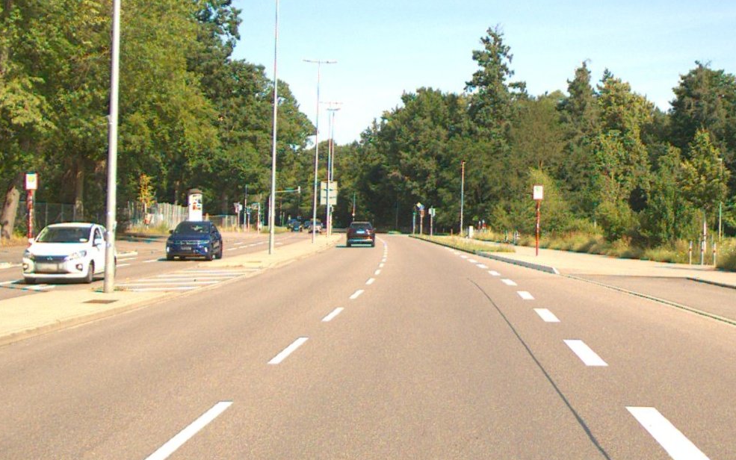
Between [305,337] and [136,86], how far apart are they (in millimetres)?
48385

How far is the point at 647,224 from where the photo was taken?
6085cm

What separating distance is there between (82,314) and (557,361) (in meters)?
8.88

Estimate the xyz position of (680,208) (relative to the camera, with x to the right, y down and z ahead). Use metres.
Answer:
(15.78, -1.03, 59.93)

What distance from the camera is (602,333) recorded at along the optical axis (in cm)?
1646

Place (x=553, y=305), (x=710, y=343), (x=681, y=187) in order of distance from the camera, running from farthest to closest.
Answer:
(x=681, y=187) > (x=553, y=305) > (x=710, y=343)

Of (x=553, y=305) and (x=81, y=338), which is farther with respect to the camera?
(x=553, y=305)

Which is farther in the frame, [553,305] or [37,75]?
[37,75]

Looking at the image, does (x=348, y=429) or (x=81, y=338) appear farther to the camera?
(x=81, y=338)

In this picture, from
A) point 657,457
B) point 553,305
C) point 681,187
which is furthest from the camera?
point 681,187

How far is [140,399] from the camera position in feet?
35.3

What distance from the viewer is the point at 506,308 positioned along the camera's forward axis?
21119mm

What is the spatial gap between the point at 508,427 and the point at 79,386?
4552 millimetres

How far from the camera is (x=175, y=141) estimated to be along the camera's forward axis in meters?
74.3

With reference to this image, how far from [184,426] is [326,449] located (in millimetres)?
1553

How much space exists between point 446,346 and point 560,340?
5.54ft

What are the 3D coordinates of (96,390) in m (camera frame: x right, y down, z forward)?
(-2.45, 1.39, 11.23)

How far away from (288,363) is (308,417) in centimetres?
351

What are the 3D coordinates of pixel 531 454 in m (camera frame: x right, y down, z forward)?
(1.07, 1.41, 7.88)

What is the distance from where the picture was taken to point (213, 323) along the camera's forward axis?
18.3 m

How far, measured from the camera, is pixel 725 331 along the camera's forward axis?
55.8ft

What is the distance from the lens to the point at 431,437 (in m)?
8.57

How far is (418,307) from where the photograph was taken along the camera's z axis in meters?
21.5
